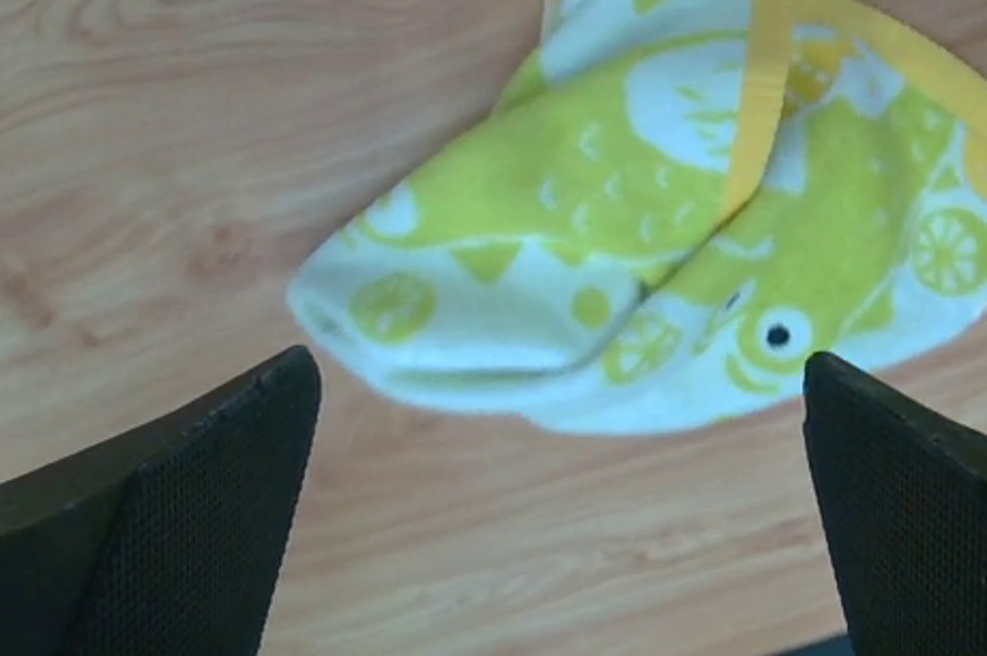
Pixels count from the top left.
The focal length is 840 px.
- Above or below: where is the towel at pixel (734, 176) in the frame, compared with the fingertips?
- above
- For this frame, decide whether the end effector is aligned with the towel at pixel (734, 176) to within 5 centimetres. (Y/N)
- N
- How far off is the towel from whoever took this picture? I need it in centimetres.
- ~28.8 centimetres
